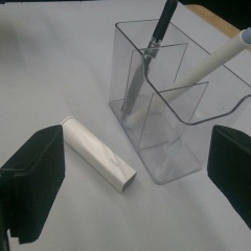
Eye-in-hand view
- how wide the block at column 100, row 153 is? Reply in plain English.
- About 0.024 metres, judging by the image.
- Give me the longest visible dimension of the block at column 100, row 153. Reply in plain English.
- Around 0.088 metres, longest side.
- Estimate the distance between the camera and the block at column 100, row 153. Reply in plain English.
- Somewhere near 0.212 metres.
